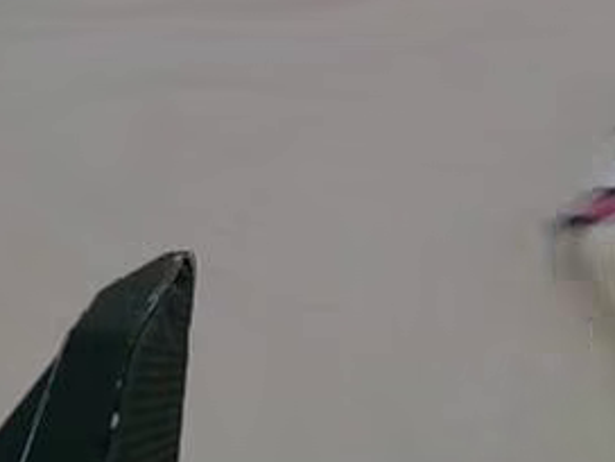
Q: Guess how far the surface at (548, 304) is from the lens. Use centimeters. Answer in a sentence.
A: Its depth is about 48.5 cm.
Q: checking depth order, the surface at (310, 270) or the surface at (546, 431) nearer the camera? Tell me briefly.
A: Should be the surface at (546, 431).
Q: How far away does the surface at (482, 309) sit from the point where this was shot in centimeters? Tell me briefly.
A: Roughly 48.7 cm.
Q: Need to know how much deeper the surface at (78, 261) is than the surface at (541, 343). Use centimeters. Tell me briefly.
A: About 7.3 cm further away.
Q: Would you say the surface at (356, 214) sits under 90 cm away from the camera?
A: Yep
